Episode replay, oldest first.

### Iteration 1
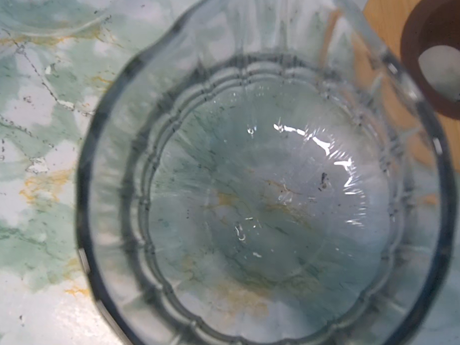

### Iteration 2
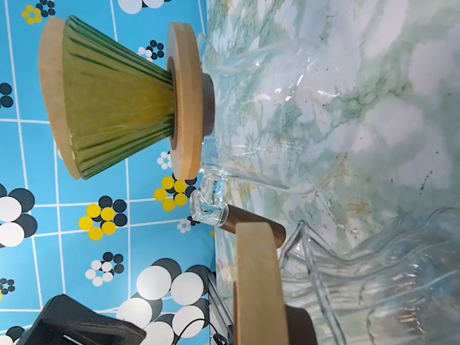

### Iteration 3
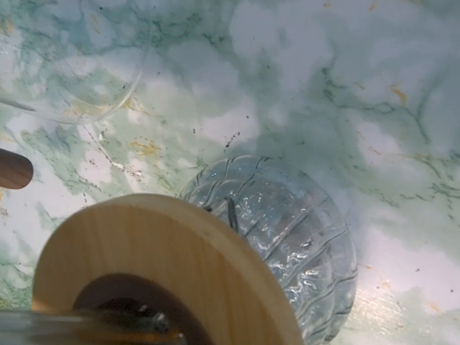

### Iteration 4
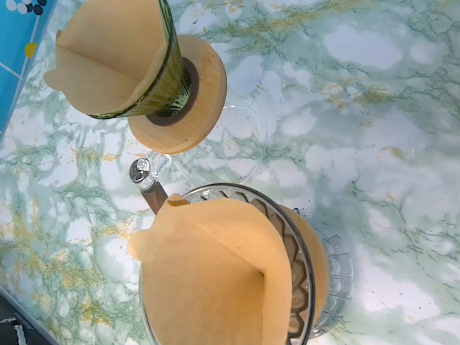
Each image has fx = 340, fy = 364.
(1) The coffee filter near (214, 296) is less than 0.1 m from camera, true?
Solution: No.
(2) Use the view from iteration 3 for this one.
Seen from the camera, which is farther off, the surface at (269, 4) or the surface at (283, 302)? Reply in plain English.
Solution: I think the surface at (269, 4).
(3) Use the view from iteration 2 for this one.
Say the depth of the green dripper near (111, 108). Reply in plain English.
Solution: 0.204 m.
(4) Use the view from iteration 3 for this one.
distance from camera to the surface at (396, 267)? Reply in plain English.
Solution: It's 0.167 m away.
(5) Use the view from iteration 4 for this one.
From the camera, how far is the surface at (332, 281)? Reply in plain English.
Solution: Maybe 0.315 m.
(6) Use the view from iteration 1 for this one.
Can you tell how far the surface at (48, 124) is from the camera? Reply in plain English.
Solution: The depth is 0.199 m.
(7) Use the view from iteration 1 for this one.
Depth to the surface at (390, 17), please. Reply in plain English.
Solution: 0.150 m.
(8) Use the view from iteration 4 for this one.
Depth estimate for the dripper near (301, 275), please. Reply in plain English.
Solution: That's 0.168 m.
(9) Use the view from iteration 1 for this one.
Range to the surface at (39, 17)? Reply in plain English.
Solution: Roughly 0.209 m from the viewpoint.
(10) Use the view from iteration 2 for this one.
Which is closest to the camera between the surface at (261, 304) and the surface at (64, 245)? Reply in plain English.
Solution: The surface at (261, 304), by the look of it.
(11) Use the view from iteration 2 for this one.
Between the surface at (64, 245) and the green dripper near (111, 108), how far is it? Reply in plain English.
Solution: Around 0.624 m.
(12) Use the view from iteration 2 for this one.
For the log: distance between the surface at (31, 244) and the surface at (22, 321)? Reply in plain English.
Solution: The distance is about 0.159 m.
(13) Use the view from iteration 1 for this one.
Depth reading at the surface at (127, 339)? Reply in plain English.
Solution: Roughly 0.067 m from the viewpoint.
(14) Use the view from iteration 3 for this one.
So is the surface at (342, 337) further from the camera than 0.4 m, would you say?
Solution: No.
